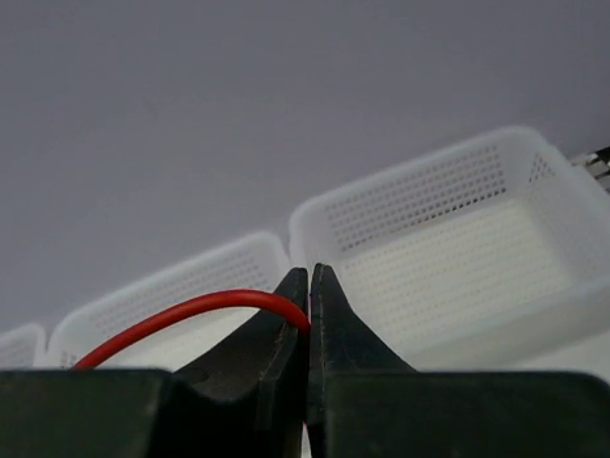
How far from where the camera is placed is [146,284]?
0.714 m

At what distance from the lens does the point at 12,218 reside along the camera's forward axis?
614mm

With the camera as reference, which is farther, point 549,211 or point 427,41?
point 549,211

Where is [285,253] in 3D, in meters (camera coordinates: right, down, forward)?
(-0.024, 0.031, 0.663)

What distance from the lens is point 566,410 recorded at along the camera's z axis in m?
0.032

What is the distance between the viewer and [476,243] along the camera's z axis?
2.247 feet

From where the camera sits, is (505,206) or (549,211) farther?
(505,206)

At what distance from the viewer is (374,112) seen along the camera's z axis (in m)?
0.623

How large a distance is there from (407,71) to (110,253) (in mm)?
438

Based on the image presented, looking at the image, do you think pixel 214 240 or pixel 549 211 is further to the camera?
pixel 214 240

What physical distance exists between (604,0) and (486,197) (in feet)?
0.921

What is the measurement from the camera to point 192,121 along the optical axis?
580 mm

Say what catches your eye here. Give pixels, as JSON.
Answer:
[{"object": "red cable", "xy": [186, 310]}]

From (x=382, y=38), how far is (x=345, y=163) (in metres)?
0.167

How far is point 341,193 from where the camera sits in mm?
685

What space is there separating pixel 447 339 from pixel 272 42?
0.351 m

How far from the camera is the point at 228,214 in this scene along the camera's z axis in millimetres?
683

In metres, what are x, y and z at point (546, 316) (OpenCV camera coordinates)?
(0.280, 0.102, 0.591)
